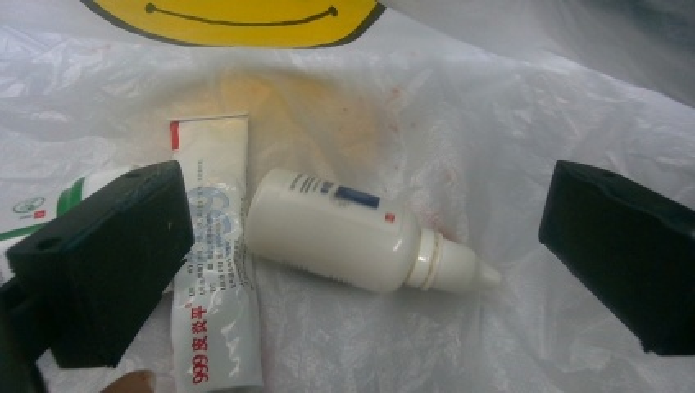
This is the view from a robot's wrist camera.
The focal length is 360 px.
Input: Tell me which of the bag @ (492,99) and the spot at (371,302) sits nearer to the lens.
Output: the spot at (371,302)
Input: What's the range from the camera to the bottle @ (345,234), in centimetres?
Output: 11.4 cm
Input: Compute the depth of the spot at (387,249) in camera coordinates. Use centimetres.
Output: 11.4 cm
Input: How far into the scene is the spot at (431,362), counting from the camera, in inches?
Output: 4.6 in
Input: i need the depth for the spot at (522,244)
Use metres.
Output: 0.144 m
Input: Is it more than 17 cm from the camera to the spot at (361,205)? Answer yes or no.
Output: no
